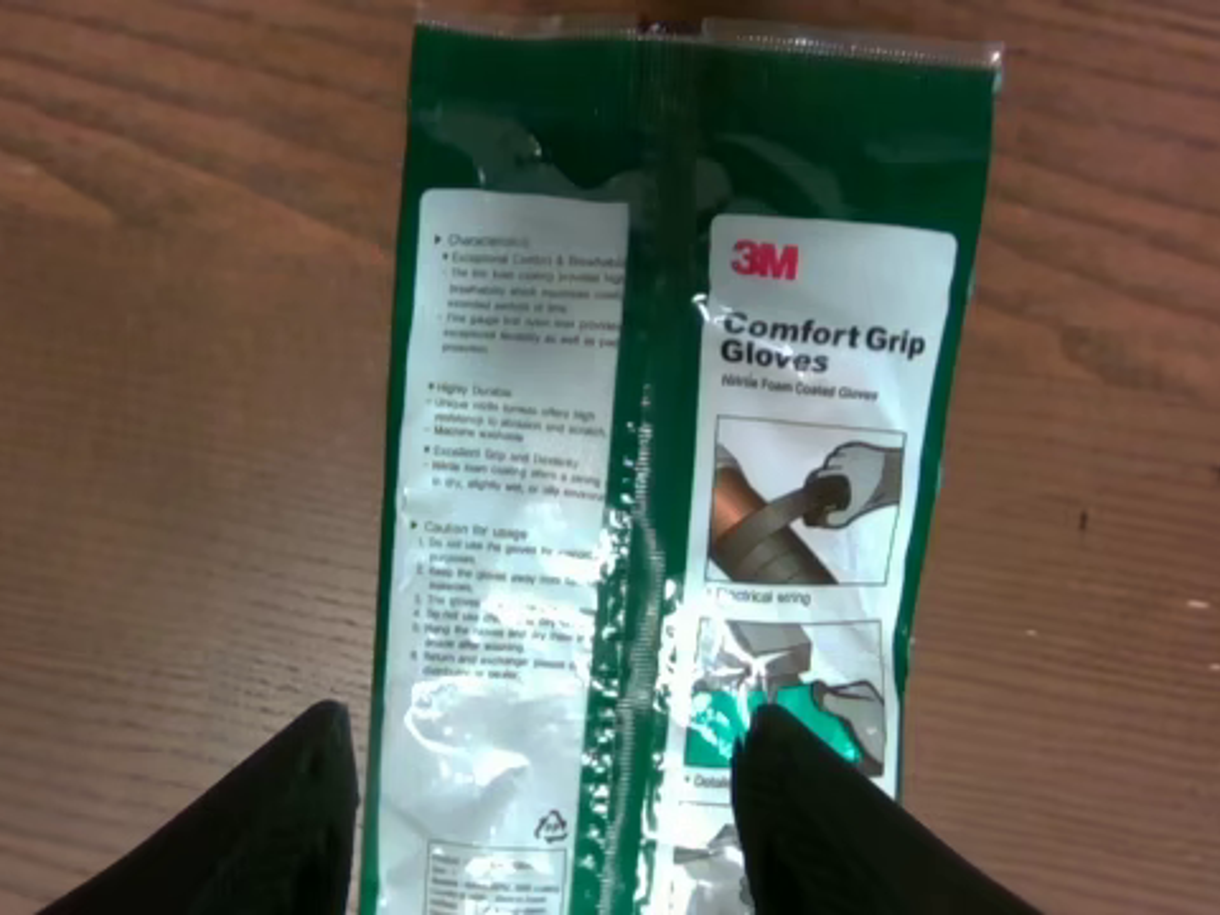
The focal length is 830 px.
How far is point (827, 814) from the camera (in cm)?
6.8
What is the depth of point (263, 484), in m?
0.208
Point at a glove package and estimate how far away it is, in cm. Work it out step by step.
Pixel: (695, 189)
Edges: (390, 454), (932, 499)
Span in pixels = √((932 - 390)² + (499 - 454)²) = 544 px
Real span ≈ 13.4 cm
Distance from the camera = focal length · real span / span in pixels = 830 · 13.4 / 544 = 20.4 cm
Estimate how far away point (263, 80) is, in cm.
20.2
